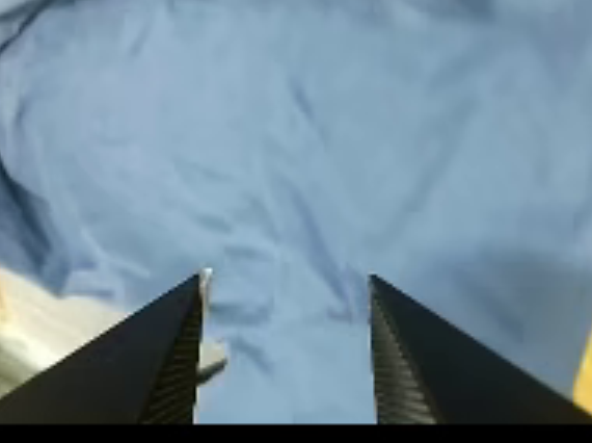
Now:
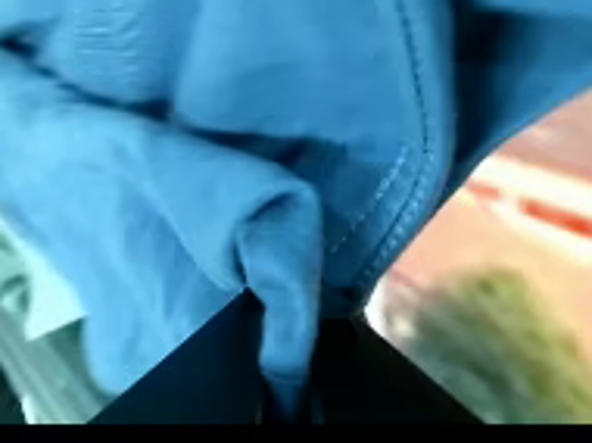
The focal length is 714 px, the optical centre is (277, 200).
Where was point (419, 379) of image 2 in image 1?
on the gripper
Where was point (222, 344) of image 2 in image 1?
on the gripper
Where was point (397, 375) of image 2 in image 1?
on the gripper
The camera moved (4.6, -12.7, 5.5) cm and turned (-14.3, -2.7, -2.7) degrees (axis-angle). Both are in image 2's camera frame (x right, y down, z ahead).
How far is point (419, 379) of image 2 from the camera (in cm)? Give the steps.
In image 1: it moves with the camera, so can't triangulate
Depth ≈ 13.9 cm
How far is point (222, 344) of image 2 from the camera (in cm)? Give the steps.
In image 1: it moves with the camera, so can't triangulate
Depth ≈ 15.2 cm
